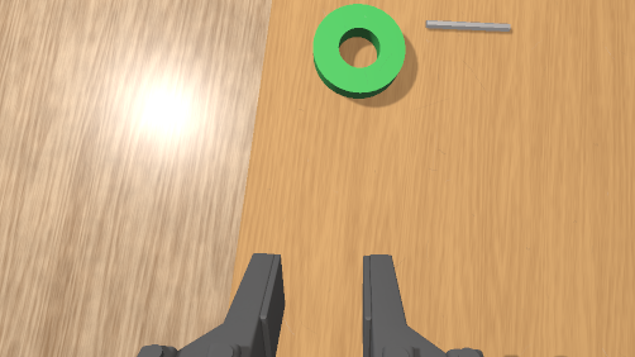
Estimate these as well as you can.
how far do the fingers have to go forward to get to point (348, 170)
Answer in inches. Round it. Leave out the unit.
8
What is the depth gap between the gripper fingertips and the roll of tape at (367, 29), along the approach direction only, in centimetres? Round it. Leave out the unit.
24
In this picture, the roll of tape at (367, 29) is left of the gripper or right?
right
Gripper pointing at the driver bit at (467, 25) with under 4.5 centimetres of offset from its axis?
no
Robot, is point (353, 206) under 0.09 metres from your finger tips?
no
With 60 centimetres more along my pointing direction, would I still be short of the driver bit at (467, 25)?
no
